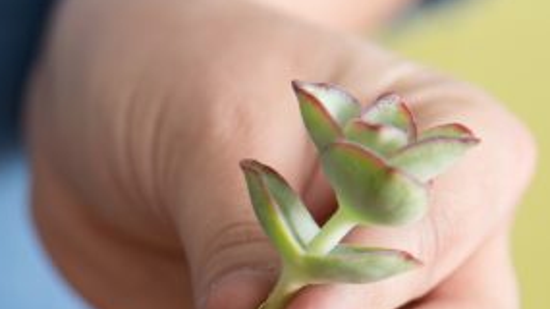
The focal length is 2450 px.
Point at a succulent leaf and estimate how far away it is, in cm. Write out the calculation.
Pixel: (356, 265)
Endpoints: (298, 269), (419, 261)
Size in pixels = √((419 − 298)² + (269 − 261)²) = 121 px
True size ≈ 2.2 cm
Depth = focal length × true size / size in pixels = 2450 × 2.2 / 121 = 44.5 cm
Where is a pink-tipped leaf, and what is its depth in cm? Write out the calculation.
Pixel: (373, 186)
Endpoints: (323, 153), (423, 215)
Size in pixels = √((423 − 323)² + (215 − 153)²) = 118 px
True size ≈ 2.1 cm
Depth = focal length × true size / size in pixels = 2450 × 2.1 / 118 = 43.6 cm
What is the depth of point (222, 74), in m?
0.574
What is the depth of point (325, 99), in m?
0.450
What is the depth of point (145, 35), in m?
0.618
